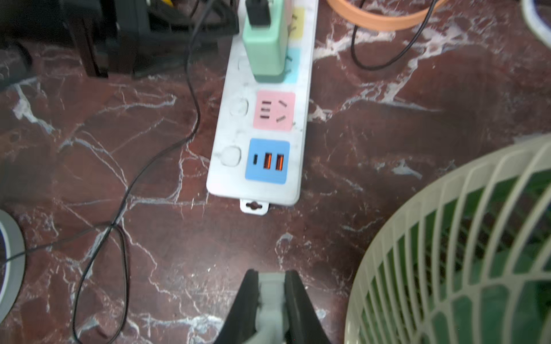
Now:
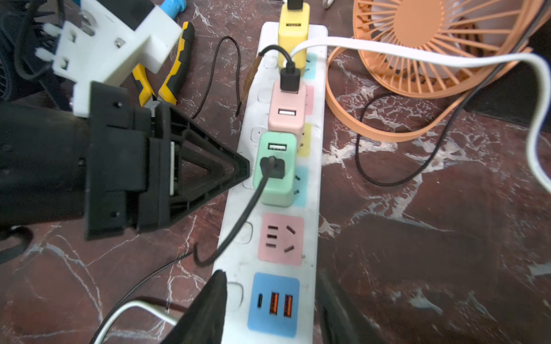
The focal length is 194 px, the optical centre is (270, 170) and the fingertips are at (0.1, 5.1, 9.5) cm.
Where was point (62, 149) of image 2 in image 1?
out of view
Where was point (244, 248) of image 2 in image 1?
[241, 119]
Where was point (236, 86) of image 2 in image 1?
out of view
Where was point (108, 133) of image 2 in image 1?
out of view
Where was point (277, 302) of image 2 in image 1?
[270, 160]
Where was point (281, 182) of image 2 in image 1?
[268, 34]
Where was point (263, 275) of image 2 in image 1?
[257, 139]
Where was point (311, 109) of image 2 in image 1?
out of view
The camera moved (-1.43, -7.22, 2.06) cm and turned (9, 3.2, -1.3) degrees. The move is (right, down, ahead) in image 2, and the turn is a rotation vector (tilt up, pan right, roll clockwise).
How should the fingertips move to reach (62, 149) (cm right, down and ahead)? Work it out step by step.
Match in image 1: out of view, so can't triangulate
Depth by eye ≈ 9.0 cm
Right of the camera = (x − centre x) × depth ÷ focal length = (62 − 270) × 9.0 ÷ 194 = -9.6 cm
Down from the camera = (y − centre y) × depth ÷ focal length = (149 − 170) × 9.0 ÷ 194 = -1.0 cm
From the fingertips = (right, down, depth) − fingertips = (-9.6, -1.0, 9.0) − (0.1, 5.1, 9.5) = (-9.7, -6.1, -0.5) cm
If I closed now, would that point be between the fingertips? no
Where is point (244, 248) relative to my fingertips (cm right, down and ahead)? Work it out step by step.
Match in image 1: (241, 119)
Lens distortion: small, but non-square pixels can throw off triangulation
Depth by eye ≈ 15.2 cm
Right of the camera ≈ -2.0 cm
Down from the camera ≈ 5.8 cm
From the fingertips = (right, down, depth) − fingertips = (-2.0, 5.8, 15.2) − (0.1, 5.1, 9.5) = (-2.1, 0.7, 5.7) cm
If I closed now, would that point be between the fingertips? no
